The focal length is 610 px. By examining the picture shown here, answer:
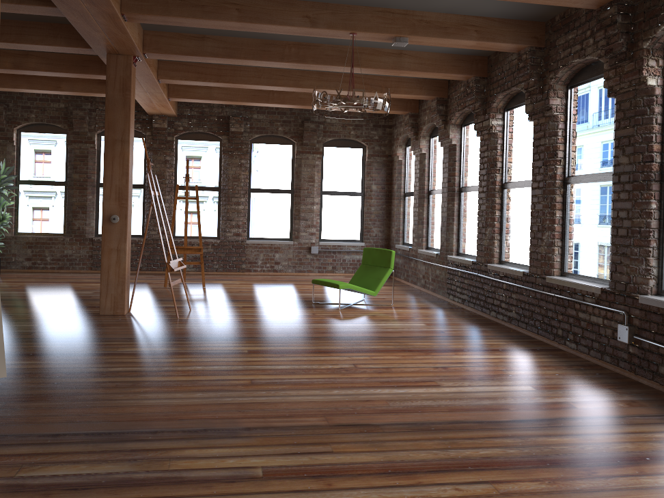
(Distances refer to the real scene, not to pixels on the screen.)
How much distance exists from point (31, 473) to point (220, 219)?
30.8ft

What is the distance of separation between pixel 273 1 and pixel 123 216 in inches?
121

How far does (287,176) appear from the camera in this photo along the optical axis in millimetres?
12447

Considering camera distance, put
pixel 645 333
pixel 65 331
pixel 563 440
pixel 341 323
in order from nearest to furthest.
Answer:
1. pixel 563 440
2. pixel 645 333
3. pixel 65 331
4. pixel 341 323

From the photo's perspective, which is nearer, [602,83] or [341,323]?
[602,83]

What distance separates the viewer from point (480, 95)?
7.80 metres

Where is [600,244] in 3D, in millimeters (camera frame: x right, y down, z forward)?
(2551, -47, 5744)

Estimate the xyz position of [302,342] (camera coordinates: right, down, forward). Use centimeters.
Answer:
(-29, 92, 602)

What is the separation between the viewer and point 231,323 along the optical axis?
692 centimetres

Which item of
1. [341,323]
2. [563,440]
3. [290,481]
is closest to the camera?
[290,481]

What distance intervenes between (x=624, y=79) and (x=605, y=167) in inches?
37.1

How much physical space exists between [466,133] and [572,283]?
3798 millimetres

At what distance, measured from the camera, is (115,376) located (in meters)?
4.63

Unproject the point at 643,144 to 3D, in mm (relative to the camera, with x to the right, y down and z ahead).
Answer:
(2569, -863, 4952)

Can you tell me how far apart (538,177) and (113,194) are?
487 cm

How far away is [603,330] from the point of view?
542 cm

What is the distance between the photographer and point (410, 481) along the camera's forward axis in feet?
9.79

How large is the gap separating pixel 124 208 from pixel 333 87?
302cm

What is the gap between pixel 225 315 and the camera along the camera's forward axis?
24.4ft

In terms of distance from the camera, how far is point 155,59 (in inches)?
325

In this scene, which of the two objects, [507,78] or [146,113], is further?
[146,113]

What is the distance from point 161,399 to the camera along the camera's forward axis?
411 centimetres
